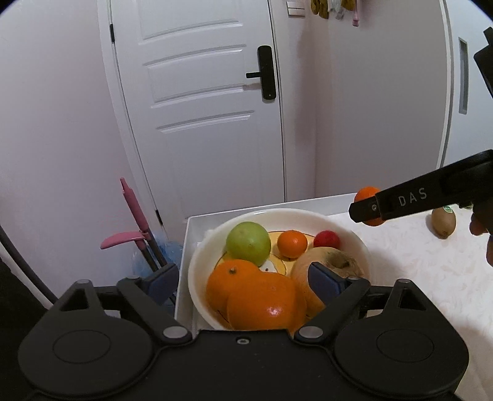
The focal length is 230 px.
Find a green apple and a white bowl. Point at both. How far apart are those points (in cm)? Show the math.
Green apple: pixel (248, 244), depth ≈ 24.7 cm
White bowl: pixel (197, 296), depth ≈ 20.5 cm
Difference in the image plane ≈ 6.7 cm
Depth difference = 24.7 - 20.5 = 4.2 cm
Total distance = sqrt(difference in the image plane^2 + depth difference^2) = sqrt(6.7^2 + 4.2^2) = 7.9 cm
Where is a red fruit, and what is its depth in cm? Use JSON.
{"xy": [327, 239], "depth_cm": 25.9}
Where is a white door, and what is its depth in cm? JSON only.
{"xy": [200, 108], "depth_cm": 101.4}
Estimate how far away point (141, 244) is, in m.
0.45
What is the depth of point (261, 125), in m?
1.09
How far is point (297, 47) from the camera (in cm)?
87.5
